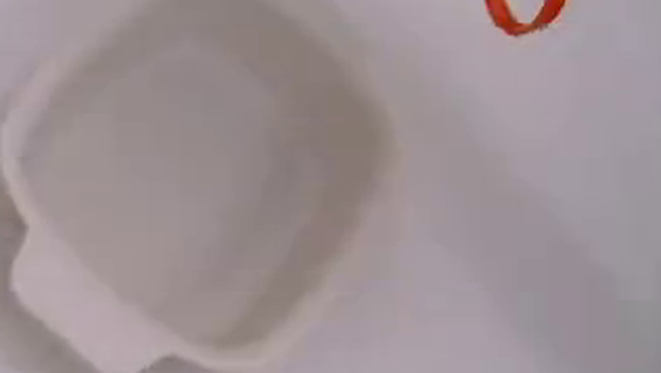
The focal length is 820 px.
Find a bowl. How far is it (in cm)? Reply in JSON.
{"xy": [195, 170], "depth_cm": 37.9}
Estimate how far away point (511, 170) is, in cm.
50.6
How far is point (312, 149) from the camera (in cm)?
41.8
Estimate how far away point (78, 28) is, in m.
0.386
